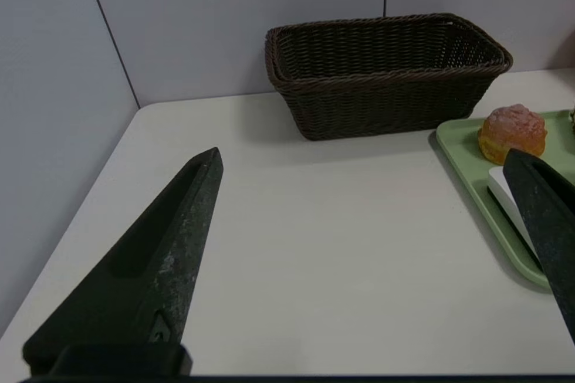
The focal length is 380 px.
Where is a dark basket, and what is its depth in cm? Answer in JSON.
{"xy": [393, 74], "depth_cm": 41.8}
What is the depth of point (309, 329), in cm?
29.4
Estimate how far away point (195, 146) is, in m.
0.507
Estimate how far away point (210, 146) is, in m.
0.502
